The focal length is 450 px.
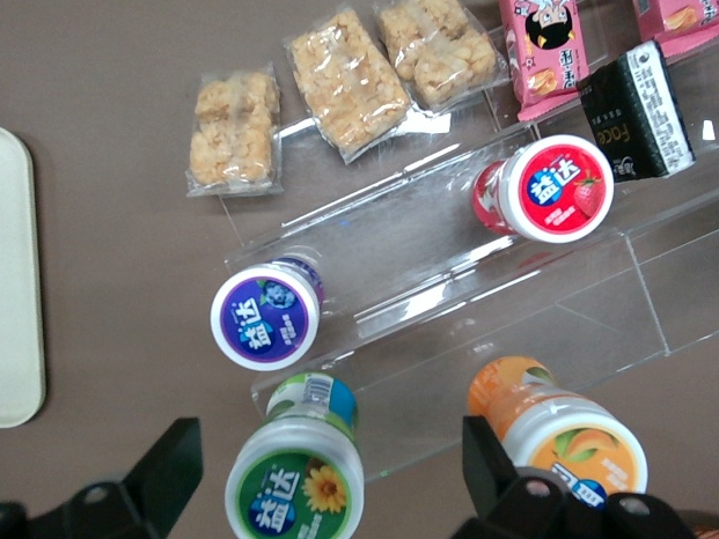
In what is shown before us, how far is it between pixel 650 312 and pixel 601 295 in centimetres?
3.0

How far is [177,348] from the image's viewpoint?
0.40 m

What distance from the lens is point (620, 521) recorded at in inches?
3.35

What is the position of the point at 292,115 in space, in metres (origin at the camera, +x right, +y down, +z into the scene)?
(-0.058, -0.133, 0.384)

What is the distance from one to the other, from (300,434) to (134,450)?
1.036ft

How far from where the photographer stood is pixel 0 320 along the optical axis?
0.40 metres

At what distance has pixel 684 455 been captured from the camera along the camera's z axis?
1.350 ft

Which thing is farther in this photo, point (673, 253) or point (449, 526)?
point (449, 526)

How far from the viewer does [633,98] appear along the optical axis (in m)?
0.25

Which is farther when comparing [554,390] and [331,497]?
[554,390]

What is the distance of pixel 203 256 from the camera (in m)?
0.40

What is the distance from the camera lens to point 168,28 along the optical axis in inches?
14.96

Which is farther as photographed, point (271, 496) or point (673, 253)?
point (673, 253)

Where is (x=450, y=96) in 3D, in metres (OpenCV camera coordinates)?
(0.069, -0.131, 0.334)

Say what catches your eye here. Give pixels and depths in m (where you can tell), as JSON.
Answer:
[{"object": "green gum", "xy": [294, 486], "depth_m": 0.174}, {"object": "clear stepped rack", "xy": [450, 325]}]

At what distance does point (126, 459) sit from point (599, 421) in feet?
1.34

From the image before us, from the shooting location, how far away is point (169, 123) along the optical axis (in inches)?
15.23

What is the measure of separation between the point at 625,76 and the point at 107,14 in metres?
0.40
